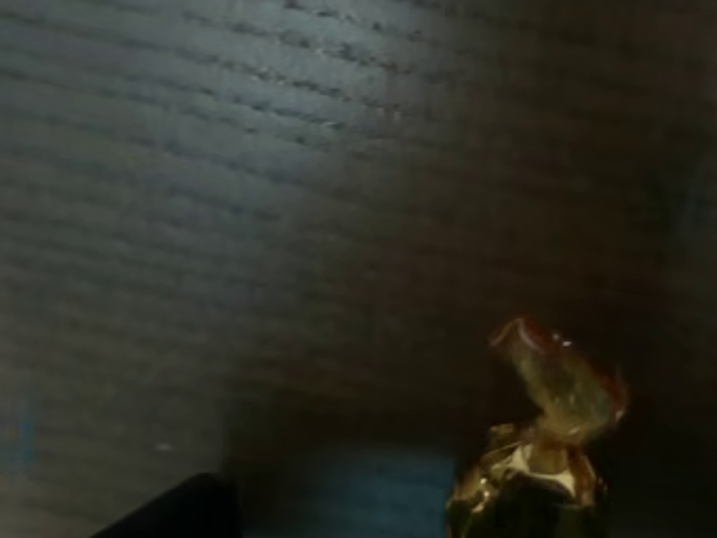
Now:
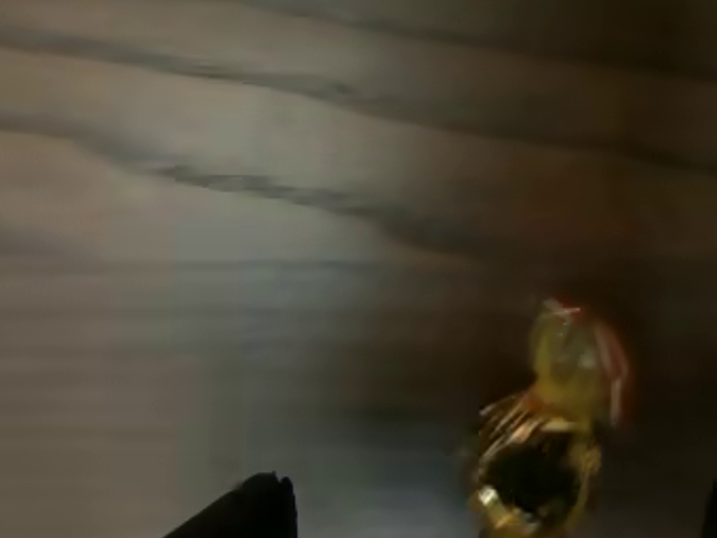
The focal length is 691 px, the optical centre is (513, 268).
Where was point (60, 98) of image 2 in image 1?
out of view
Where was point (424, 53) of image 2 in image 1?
out of view
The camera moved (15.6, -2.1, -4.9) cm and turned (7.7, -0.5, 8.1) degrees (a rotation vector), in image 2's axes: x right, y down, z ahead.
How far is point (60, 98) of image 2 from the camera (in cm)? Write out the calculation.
Same point in image 1: out of view, so can't triangulate
Depth ≈ 13.5 cm
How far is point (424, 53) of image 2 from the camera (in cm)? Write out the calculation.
Same point in image 1: out of view, so can't triangulate
Depth ≈ 13.4 cm
